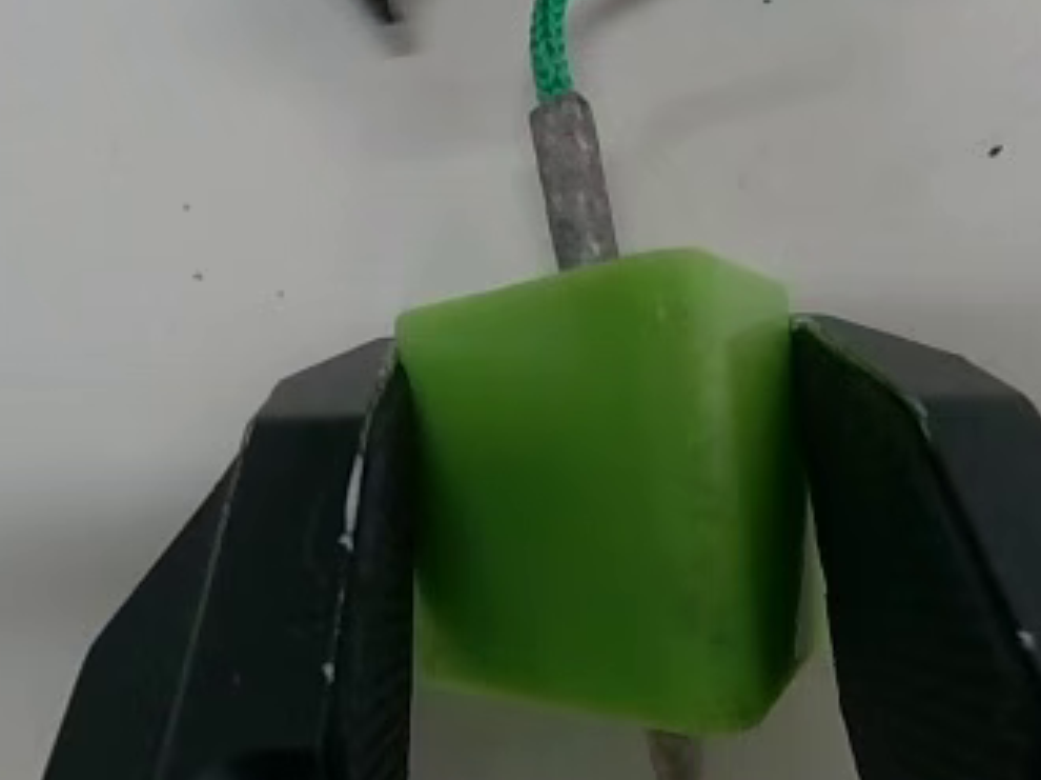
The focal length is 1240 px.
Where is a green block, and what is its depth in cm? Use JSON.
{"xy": [607, 544], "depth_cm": 8.1}
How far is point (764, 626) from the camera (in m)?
0.079
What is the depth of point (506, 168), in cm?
10.3
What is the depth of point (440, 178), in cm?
10.3
